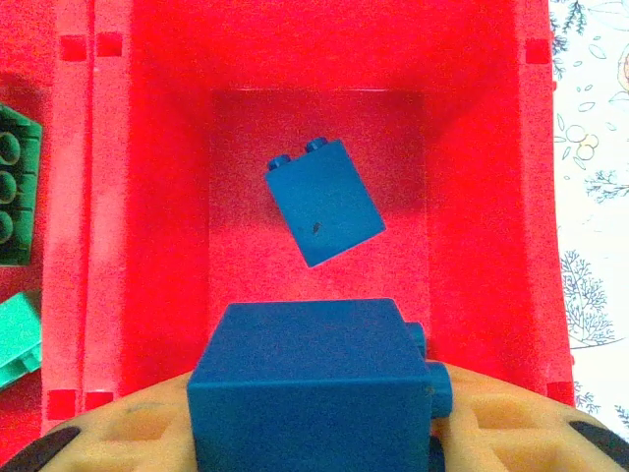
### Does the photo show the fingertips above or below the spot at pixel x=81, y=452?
above

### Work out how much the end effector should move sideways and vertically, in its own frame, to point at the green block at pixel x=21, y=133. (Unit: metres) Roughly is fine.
left 0.13, up 0.04

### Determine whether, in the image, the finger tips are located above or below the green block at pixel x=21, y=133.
below

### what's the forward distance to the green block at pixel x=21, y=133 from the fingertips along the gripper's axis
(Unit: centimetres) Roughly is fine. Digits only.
10

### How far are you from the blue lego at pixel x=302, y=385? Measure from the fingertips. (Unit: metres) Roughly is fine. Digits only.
0.04

